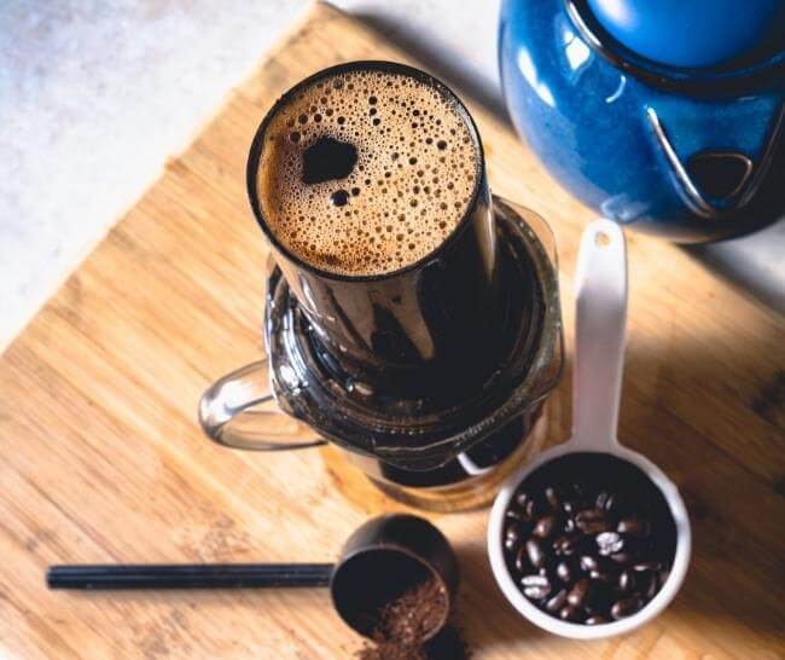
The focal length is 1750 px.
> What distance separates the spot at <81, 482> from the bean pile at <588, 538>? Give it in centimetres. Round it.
Around 19 centimetres.
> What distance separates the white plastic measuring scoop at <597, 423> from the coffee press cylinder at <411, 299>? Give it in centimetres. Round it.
Around 14 centimetres.
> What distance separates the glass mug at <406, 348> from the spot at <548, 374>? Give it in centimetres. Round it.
Around 7 centimetres.
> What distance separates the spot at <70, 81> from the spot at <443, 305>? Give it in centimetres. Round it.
Around 34 centimetres.
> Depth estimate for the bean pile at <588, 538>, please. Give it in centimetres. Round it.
Depth: 60 centimetres.
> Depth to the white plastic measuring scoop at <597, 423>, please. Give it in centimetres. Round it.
I'd say 61 centimetres.
